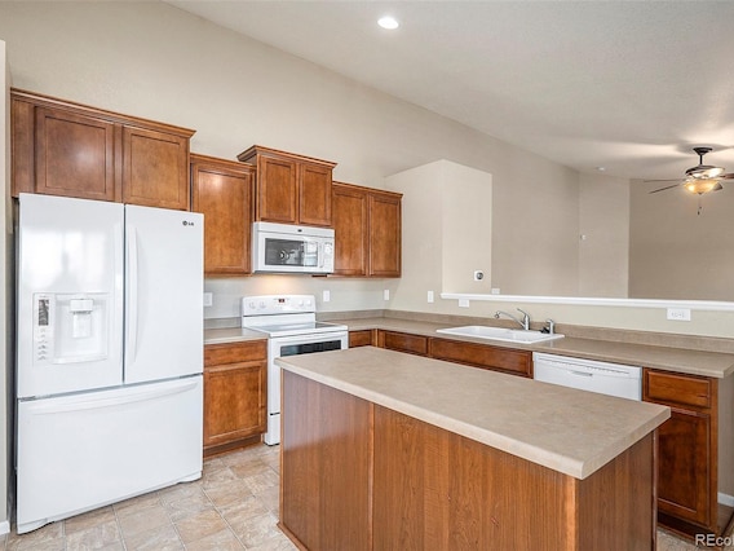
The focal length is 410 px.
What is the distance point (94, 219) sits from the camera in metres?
2.32

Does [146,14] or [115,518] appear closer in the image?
[115,518]

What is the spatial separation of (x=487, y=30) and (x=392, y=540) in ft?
11.6

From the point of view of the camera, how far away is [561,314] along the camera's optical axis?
3240 millimetres

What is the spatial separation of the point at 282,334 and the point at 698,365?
2644 mm

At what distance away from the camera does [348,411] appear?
166 centimetres

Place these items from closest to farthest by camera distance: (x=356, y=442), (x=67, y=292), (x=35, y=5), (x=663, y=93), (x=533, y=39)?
(x=356, y=442) < (x=67, y=292) < (x=35, y=5) < (x=533, y=39) < (x=663, y=93)

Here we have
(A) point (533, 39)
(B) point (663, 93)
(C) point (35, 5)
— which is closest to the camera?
(C) point (35, 5)

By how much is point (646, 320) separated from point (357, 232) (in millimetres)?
2593

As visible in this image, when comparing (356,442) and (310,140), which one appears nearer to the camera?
(356,442)

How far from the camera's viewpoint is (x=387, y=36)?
3589 mm

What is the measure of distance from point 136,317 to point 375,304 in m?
2.80

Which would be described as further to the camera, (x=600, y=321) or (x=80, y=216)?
(x=600, y=321)

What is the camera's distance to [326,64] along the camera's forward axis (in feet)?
13.9

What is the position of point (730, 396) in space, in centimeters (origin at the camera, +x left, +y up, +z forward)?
(-200, -66, 226)

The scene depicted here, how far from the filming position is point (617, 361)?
2.37 metres

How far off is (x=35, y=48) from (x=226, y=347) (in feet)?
8.00

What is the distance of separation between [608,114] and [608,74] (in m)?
0.99

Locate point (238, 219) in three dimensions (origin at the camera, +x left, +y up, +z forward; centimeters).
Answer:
(106, 46, 339)

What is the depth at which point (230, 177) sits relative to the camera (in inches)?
131

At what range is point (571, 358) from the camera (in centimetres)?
258

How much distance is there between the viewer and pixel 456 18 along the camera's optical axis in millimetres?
3190

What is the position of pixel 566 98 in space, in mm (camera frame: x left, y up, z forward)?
(-2108, 1863, 4340)
